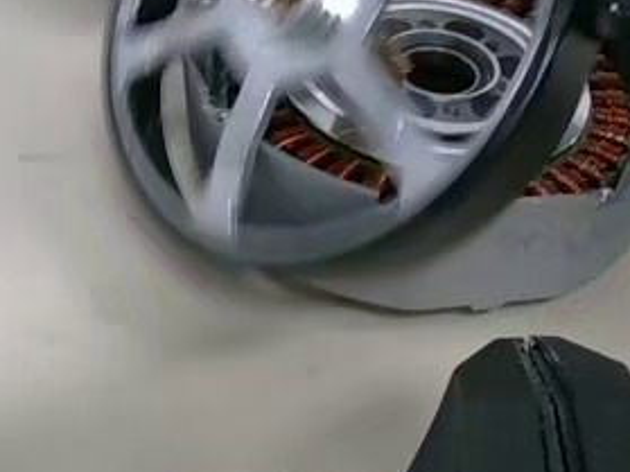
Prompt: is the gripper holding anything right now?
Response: The dark fingertips at the bottom right don't appear to be holding anything.

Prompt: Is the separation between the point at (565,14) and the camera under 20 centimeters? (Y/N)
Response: Y

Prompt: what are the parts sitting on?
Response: A plain, pale off-white surface

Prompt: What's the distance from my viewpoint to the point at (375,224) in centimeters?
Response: The depth at the point at (375,224) is 12.2 centimeters.

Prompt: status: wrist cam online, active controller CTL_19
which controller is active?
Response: CTL_19

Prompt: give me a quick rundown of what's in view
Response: A silvery, spoked wheel-like rotor is at the top, blurred and overlapping a grey part with a ring of copper windings and a round metal hub in the middle. Below them is mostly bare, pale surface. A dark gripper tip pokes in at the bottom right.

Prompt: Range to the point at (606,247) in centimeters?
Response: Measured from the camera, the point at (606,247) is 15.2 centimeters away.

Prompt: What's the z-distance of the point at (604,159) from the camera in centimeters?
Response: Measured from the camera, the point at (604,159) is 14.8 centimeters away.

